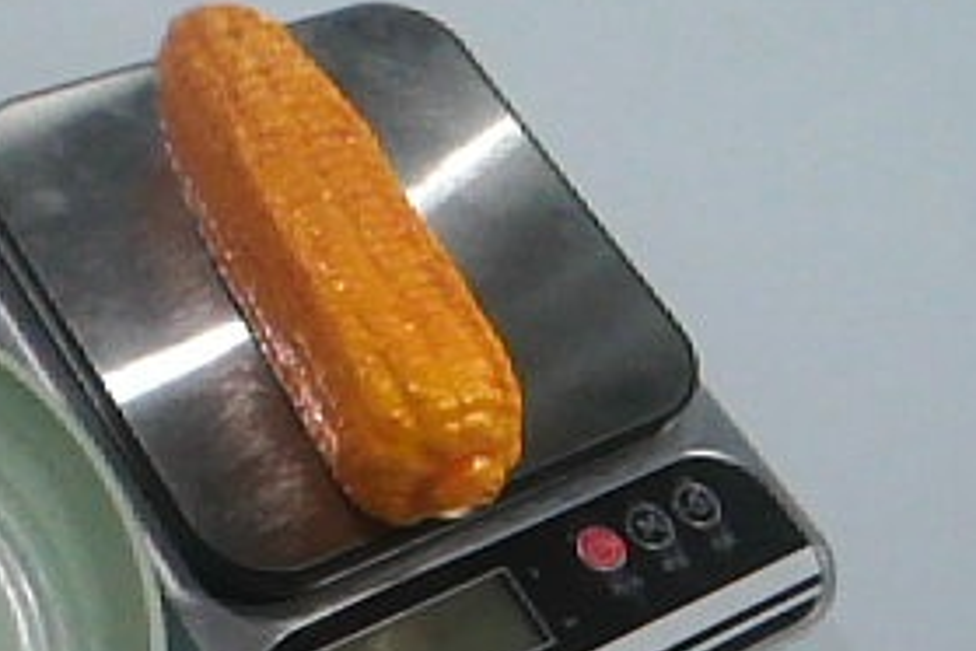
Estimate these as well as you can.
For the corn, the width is 4.1 cm.
